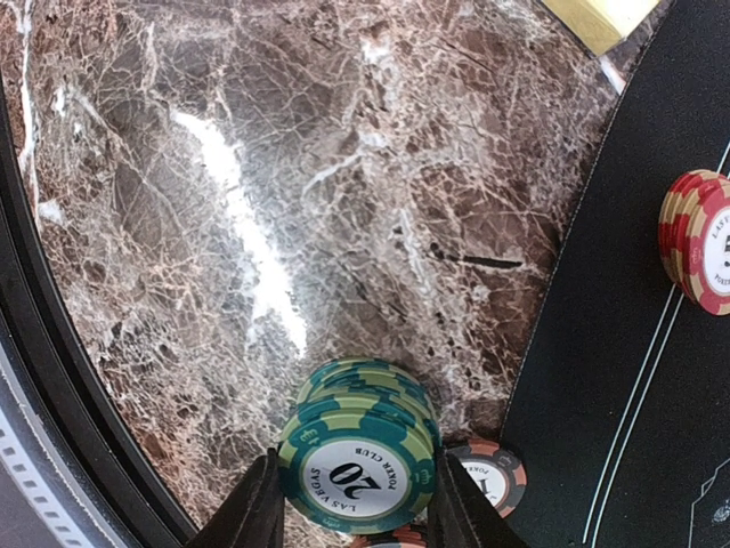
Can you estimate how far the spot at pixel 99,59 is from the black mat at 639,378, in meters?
Approximately 0.214m.

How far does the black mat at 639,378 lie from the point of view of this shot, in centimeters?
Its depth is about 10.3cm.

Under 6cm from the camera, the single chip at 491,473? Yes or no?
No.

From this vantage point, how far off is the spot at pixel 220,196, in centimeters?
Roughly 10.8cm.

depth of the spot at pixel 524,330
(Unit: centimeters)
10.6cm, roughly.

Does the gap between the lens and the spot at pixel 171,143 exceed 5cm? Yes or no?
Yes.

